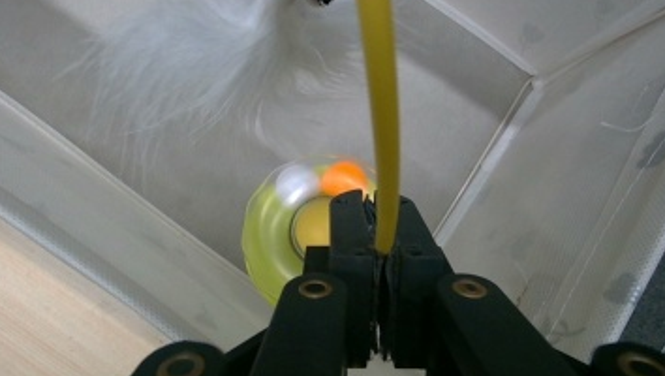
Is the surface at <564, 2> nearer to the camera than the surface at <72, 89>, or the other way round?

The nearer one is the surface at <564, 2>.

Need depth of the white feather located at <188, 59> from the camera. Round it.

Close to 33 cm.

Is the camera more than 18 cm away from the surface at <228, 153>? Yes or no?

Yes

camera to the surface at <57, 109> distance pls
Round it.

That's 31 cm.

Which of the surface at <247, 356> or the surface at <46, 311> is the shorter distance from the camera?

The surface at <247, 356>.

